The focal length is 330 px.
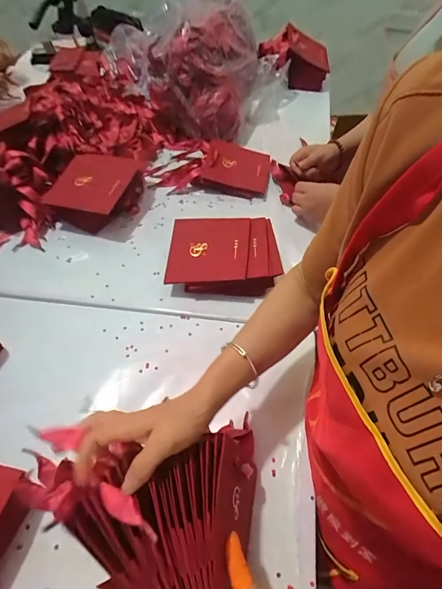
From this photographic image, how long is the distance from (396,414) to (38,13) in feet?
8.898

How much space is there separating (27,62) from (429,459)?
4.919 ft

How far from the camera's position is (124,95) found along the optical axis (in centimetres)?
90.7

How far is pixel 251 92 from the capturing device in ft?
3.020

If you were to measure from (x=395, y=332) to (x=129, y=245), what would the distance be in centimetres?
56.9

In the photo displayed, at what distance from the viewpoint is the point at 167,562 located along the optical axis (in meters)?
0.252

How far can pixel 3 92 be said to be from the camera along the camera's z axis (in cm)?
97.7

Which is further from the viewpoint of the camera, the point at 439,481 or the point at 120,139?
the point at 120,139

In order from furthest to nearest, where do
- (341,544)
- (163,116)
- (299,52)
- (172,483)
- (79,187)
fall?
(299,52)
(163,116)
(79,187)
(341,544)
(172,483)

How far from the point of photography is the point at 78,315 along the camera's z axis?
0.588 m

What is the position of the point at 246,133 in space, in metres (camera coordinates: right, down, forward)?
(0.073, -0.431, 0.937)

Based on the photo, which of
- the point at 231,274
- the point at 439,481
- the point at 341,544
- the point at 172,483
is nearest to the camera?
the point at 439,481

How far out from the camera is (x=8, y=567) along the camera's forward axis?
38.3 cm

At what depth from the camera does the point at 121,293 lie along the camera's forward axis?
605 millimetres

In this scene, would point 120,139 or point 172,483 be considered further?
point 120,139

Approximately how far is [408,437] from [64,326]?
1.798 feet

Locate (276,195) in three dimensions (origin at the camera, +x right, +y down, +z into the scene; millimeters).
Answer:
(126, -215, 748)

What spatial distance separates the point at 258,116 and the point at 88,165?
0.492m

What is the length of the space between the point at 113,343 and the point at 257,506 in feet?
1.087

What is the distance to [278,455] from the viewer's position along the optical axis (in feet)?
1.406

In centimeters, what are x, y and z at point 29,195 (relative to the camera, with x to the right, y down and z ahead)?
(-35.9, -18.4, 68.1)

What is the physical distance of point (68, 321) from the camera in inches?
22.99

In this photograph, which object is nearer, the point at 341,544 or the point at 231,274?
the point at 341,544
